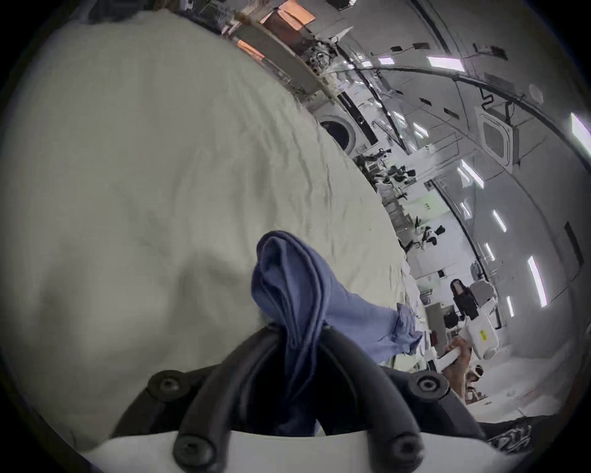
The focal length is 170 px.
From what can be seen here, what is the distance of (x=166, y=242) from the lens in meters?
0.106

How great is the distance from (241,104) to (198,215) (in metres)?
0.250

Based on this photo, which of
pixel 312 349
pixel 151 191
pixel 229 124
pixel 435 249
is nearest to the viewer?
pixel 312 349

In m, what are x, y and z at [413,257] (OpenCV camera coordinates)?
(3.359, 0.587, 4.249)

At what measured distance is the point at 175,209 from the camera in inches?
4.67

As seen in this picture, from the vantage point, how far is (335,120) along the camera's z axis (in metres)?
1.259

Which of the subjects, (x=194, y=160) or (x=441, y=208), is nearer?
(x=194, y=160)

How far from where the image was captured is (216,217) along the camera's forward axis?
148 millimetres

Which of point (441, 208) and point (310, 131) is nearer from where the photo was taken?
point (310, 131)

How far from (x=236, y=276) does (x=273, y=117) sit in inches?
13.97

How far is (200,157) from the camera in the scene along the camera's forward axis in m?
0.152

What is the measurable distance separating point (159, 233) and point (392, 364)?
540 millimetres

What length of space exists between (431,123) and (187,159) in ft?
29.730

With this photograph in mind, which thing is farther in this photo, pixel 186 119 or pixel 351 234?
pixel 351 234

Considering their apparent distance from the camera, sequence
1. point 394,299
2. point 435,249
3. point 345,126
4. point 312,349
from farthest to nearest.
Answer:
point 435,249 > point 345,126 > point 394,299 > point 312,349

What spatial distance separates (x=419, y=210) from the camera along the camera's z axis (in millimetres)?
4524

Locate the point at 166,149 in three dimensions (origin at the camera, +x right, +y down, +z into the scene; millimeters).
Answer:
(-121, -82, 122)

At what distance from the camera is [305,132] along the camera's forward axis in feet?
1.561

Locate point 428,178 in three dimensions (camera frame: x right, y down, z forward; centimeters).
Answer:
(546.5, -239.0, 559.6)

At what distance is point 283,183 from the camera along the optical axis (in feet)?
0.848

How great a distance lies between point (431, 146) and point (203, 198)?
321.37 inches

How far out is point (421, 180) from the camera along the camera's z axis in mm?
5731

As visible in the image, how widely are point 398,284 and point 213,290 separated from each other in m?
0.739
